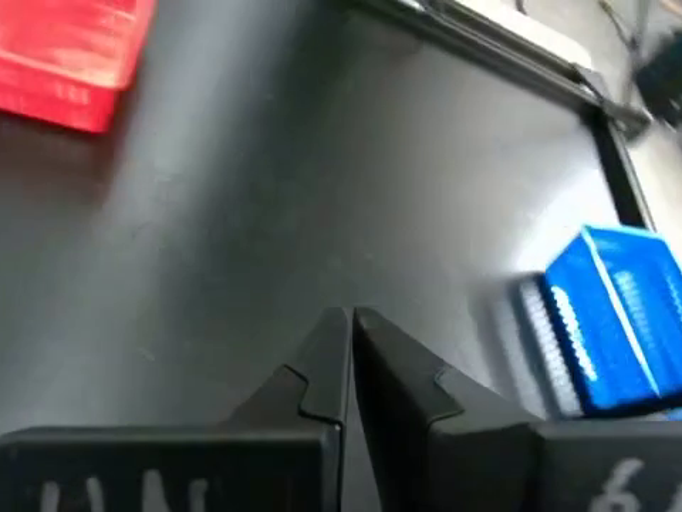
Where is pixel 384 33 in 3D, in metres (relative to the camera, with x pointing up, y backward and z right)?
(0.243, -0.508, 0.047)

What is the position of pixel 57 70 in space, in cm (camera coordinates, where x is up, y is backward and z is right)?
(10.0, -23.9, -15.2)

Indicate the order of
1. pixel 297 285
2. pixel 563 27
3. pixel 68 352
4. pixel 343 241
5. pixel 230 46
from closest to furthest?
pixel 68 352 < pixel 297 285 < pixel 343 241 < pixel 230 46 < pixel 563 27

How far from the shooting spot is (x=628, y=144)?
61.9cm

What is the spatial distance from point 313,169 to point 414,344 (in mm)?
289

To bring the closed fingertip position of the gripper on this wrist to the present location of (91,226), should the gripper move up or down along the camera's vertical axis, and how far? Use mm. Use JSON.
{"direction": "up", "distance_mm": 35}

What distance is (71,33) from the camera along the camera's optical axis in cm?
31.7

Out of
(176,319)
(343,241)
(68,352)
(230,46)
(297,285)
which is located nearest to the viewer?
(68,352)

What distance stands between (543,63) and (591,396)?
457 millimetres

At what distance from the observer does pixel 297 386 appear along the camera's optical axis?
0.225ft

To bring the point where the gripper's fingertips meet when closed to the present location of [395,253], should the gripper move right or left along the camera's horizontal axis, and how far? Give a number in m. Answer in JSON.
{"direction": "right", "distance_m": 0.036}

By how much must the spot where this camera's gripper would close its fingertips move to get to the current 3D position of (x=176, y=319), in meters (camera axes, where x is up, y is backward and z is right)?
(-0.017, -0.146, -0.097)

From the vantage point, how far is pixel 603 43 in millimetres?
3248

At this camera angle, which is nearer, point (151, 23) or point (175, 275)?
point (175, 275)

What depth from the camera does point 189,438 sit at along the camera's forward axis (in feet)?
0.118

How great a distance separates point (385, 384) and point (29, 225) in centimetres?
24.9

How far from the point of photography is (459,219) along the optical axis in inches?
16.00

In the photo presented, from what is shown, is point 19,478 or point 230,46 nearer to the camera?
point 19,478

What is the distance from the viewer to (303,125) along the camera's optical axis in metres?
0.378

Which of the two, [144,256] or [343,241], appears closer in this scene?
[144,256]

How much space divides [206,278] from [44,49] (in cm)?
19.6

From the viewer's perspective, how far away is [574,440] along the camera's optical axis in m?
0.036

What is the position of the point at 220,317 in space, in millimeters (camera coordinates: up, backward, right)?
(-36, -268, -70)

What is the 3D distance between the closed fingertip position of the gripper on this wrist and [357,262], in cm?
22.4

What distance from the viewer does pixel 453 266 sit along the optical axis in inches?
14.75

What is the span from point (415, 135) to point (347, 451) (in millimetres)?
291

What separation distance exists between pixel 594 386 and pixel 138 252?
0.340 m
